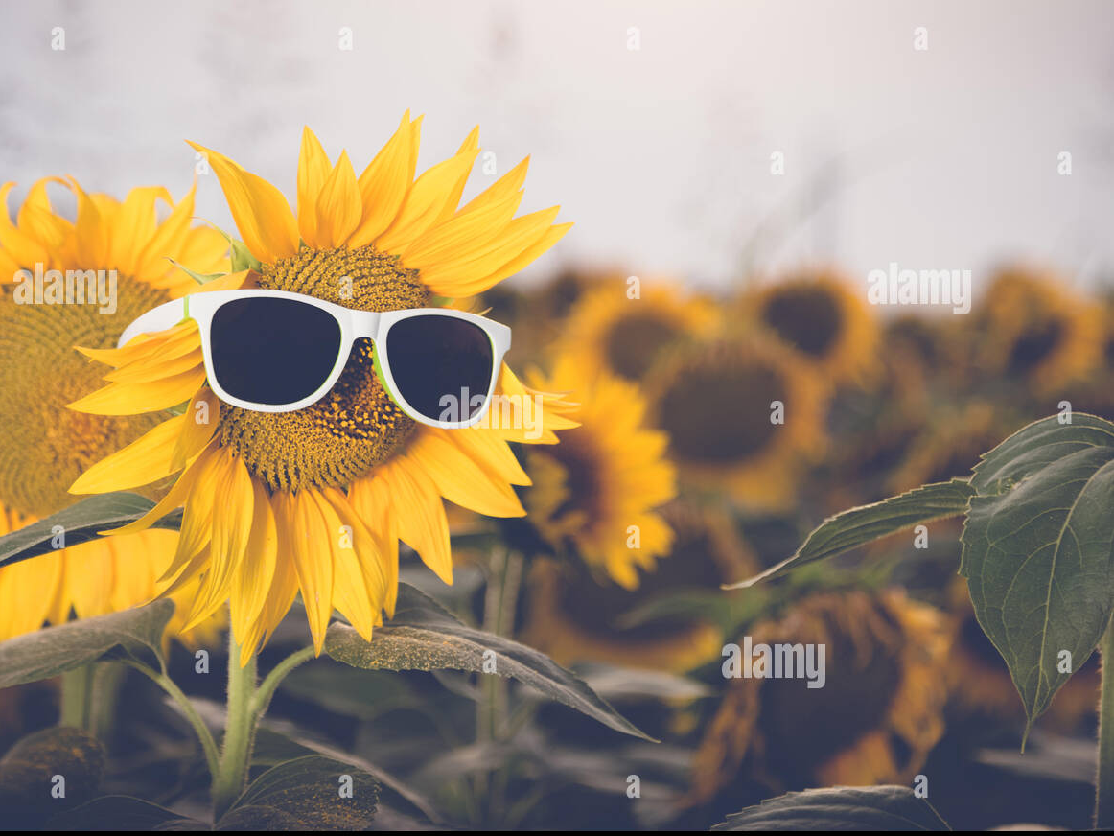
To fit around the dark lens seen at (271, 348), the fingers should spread 5 centimetres.
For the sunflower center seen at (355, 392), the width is 11 centimetres.
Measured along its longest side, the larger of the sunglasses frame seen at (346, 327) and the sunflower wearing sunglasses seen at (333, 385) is the sunflower wearing sunglasses.
